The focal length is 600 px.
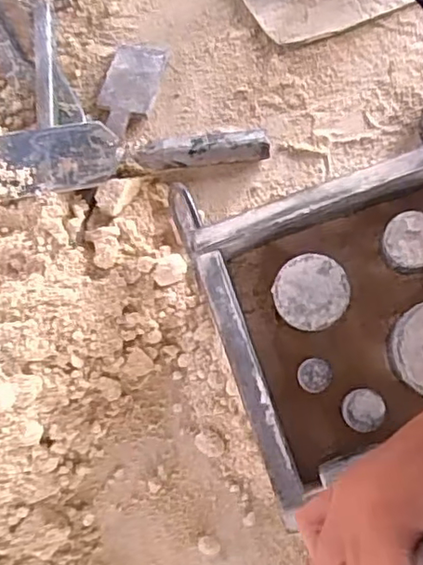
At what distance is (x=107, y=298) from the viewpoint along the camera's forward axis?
573 millimetres

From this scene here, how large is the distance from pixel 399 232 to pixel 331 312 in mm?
84

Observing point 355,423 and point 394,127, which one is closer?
point 355,423

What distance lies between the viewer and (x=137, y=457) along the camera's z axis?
22.75 inches

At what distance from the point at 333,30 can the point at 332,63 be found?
36 millimetres

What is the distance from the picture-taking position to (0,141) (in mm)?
601

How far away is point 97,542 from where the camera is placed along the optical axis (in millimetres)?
569

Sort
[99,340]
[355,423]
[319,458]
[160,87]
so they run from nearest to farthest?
[355,423], [319,458], [99,340], [160,87]

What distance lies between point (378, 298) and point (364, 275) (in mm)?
24

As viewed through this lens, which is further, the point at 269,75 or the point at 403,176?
the point at 269,75

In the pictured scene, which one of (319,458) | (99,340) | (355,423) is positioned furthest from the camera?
(99,340)

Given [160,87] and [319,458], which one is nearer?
[319,458]

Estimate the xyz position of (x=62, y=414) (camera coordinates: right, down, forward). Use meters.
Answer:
(-0.135, 0.122, 0.571)

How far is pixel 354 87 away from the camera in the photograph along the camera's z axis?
0.61 metres

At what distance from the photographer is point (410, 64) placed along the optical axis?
0.61 meters

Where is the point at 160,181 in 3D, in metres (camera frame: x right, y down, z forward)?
(-0.049, -0.102, 0.606)

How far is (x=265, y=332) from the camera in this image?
1.680 ft

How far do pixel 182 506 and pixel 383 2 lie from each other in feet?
1.80

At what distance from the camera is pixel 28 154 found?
591mm

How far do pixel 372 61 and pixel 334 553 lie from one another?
0.50m

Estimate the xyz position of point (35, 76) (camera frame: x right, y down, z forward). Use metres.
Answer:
(-0.178, -0.213, 0.630)

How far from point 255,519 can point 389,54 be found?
1.587 feet

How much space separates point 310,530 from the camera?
0.31 m
